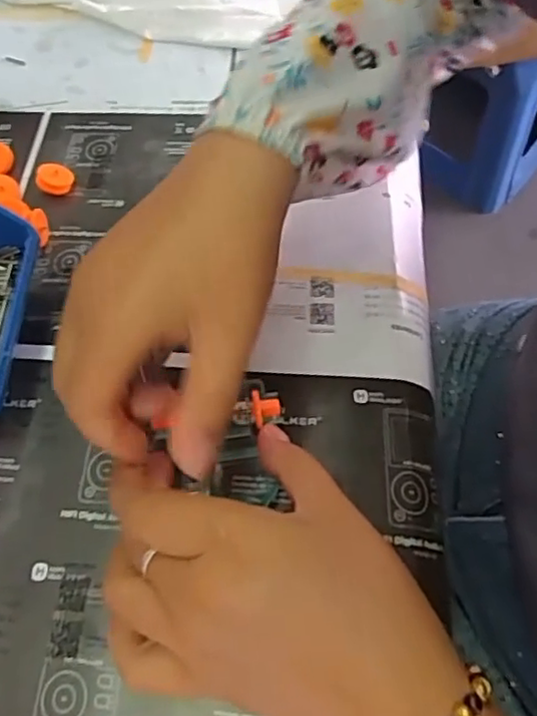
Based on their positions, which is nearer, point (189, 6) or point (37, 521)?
point (37, 521)

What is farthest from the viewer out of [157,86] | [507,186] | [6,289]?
[507,186]

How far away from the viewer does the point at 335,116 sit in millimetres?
247

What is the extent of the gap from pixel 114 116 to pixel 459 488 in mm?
346

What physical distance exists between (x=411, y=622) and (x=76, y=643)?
0.145 metres

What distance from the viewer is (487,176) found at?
3.939 feet

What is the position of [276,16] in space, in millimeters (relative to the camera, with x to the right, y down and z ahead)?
(6, -258, 436)

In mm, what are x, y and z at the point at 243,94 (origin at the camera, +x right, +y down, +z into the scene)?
(-10, -110, 246)

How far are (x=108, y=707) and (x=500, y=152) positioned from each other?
1.157 m

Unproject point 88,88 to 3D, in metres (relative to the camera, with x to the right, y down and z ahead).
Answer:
(-0.133, -0.199, 0.428)

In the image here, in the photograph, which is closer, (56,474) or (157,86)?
(56,474)

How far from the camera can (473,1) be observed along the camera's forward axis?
11.32 inches

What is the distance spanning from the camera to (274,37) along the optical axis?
0.268 meters

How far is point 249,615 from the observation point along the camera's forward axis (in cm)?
23.0

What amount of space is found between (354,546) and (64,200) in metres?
0.271

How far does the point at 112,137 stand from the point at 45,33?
0.460ft

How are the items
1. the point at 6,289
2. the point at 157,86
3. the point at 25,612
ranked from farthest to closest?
the point at 157,86
the point at 6,289
the point at 25,612

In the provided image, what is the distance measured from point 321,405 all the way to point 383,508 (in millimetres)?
55

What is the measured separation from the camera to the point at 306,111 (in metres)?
0.241

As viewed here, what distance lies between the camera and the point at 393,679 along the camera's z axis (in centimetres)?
22.6

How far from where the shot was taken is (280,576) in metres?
0.233

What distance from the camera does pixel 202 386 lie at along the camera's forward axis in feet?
0.781

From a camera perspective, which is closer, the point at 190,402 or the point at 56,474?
the point at 190,402
